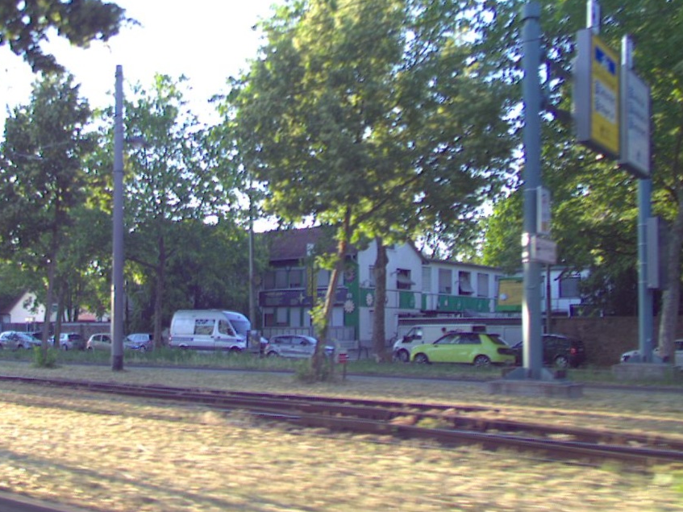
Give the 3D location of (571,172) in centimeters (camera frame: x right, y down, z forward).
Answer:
(819, -294, 3197)

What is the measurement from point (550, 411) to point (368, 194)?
6394mm

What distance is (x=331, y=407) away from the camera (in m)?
13.0

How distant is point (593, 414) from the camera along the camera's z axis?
12851mm

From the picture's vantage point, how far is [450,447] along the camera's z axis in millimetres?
9816

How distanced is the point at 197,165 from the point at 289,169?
23.0m

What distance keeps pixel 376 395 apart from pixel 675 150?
16.8 metres

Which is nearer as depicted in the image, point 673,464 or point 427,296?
point 673,464

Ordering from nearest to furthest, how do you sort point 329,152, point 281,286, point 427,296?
point 329,152 → point 281,286 → point 427,296

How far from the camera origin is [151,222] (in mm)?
43282

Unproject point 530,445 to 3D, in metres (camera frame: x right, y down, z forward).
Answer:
(2.06, 2.06, 9.43)

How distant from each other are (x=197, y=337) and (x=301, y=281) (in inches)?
799

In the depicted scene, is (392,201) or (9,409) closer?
(9,409)

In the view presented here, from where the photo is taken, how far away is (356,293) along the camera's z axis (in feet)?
189

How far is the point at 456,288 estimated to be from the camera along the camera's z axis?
2856 inches

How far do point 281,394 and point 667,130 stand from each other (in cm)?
1770

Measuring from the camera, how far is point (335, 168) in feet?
56.4

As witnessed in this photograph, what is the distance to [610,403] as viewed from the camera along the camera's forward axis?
14541 millimetres

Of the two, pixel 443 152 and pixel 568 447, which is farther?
pixel 443 152

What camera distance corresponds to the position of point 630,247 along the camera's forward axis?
42846 mm

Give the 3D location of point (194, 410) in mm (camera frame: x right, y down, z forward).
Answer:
(-2221, 2285, 11979)

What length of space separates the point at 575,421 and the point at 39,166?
16.7 metres

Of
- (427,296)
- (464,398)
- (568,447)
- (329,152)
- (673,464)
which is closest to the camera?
(673,464)
